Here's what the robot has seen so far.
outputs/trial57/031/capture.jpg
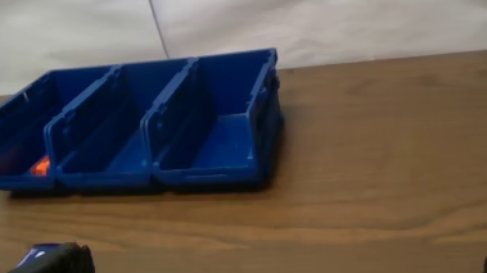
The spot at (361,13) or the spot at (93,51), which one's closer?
the spot at (361,13)
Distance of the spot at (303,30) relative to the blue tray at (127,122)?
26 centimeters
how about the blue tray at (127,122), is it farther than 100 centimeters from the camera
no
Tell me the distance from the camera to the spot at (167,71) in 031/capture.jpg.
52 centimeters
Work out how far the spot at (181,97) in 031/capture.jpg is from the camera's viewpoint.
44 centimeters
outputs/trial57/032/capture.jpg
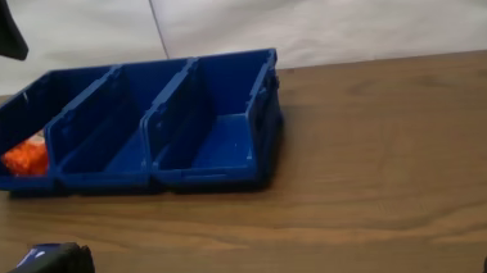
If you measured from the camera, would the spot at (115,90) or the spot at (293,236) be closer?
the spot at (293,236)
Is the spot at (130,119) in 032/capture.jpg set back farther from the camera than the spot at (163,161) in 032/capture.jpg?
yes
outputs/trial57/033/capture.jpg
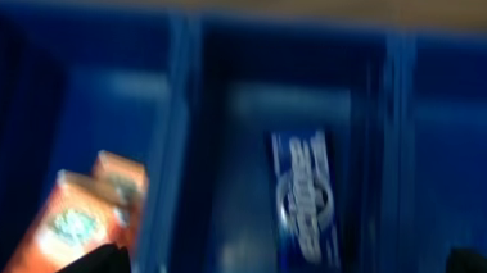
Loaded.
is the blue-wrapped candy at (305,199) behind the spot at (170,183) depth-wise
yes
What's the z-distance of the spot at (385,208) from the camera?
17 centimeters
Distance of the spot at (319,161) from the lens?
23 centimeters
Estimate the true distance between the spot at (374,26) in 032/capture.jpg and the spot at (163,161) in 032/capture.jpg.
34 centimeters
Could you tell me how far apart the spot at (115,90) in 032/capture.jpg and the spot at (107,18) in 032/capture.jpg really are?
18 centimeters
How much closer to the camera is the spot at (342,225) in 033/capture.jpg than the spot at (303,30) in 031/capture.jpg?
34 centimeters
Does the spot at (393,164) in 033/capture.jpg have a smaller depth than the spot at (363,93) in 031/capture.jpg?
yes
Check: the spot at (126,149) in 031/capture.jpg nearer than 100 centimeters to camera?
yes
